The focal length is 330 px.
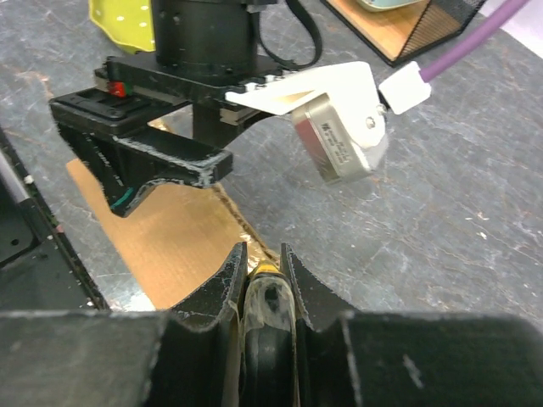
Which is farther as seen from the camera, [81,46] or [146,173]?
[81,46]

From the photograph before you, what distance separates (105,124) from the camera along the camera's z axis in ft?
0.498

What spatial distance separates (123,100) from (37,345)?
0.554ft

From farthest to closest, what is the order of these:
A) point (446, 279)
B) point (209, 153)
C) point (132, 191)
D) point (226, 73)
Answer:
point (446, 279), point (132, 191), point (226, 73), point (209, 153)

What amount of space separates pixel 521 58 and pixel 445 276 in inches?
16.36

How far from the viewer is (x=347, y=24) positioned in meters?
0.492

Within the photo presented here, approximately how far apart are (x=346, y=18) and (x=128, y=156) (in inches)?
17.46

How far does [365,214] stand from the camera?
0.360m

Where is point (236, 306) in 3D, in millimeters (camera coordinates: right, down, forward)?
(-9, 26, 84)

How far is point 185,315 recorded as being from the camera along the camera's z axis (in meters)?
0.074

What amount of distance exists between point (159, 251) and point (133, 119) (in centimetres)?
13.6

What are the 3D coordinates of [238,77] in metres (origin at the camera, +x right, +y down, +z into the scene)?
(-0.016, -0.064, 0.167)

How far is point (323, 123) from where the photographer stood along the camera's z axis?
0.144m

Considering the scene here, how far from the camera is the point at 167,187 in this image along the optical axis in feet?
0.952

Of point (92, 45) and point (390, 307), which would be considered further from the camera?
point (92, 45)

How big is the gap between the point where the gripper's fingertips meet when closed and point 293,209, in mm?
205

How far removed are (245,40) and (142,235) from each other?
6.86 inches

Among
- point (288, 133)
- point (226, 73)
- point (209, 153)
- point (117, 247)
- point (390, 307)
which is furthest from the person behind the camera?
point (288, 133)

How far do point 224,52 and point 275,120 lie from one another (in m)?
0.238

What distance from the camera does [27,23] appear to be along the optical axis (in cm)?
41.5

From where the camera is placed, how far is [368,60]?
0.467 metres

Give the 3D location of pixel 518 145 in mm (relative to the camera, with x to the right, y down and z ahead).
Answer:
(331, -78, 436)

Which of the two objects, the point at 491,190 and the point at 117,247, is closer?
the point at 117,247

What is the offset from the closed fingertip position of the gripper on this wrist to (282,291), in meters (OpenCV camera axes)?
(0.006, 0.004, -0.056)

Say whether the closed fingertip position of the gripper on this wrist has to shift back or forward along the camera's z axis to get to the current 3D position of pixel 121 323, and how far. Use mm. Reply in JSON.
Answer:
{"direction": "back", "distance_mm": 115}

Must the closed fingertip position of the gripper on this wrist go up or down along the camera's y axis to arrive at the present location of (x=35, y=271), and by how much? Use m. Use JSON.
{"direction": "down", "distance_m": 0.039}

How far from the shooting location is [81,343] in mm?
33
